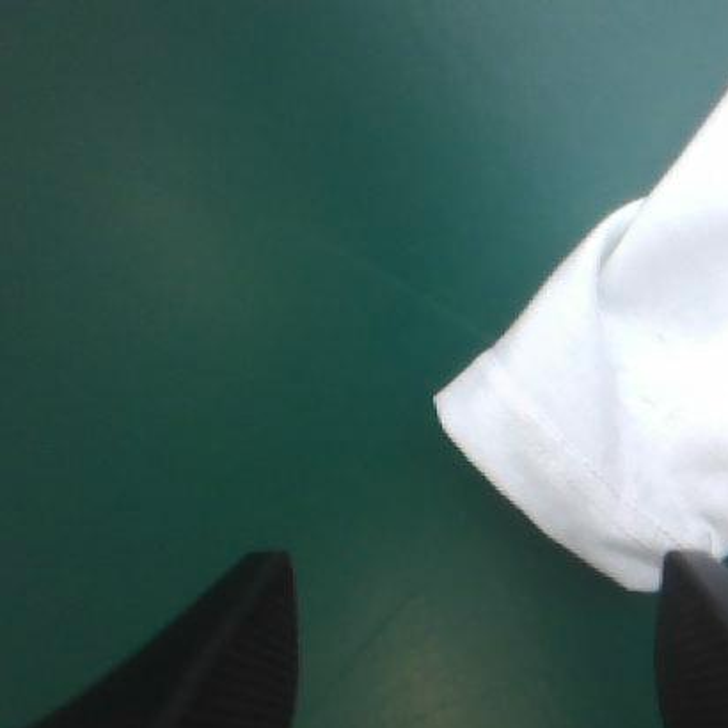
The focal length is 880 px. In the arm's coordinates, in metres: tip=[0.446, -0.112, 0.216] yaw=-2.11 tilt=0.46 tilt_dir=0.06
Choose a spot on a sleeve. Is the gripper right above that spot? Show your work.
Sleeve: pixel (680, 377)
Going straight down, the gripper lands at: (599, 505)
Gap right in the image: about 0.022 m
Gap up in the image: about 0.034 m
Image right, in the arm's axes = (cos(yaw), sin(yaw)) = (cos(-2.11), sin(-2.11)) = (-0.513, -0.858)
Image up, in the arm's axes = (-sin(yaw), cos(yaw)) = (0.858, -0.513)
Move = gap right * image right + gap up * image up = 0.022 * (-0.513, -0.858) + 0.034 * (0.858, -0.513) = (0.018, -0.036) m
New position = tip + move = (0.446, -0.112) + (0.018, -0.036) = (0.464, -0.148) m
Distance to move = sqrt(0.018^2 + (-0.036)^2) = 0.040 m
Lined up (within 0.02 m)? 0.040 >= 0.02, so no
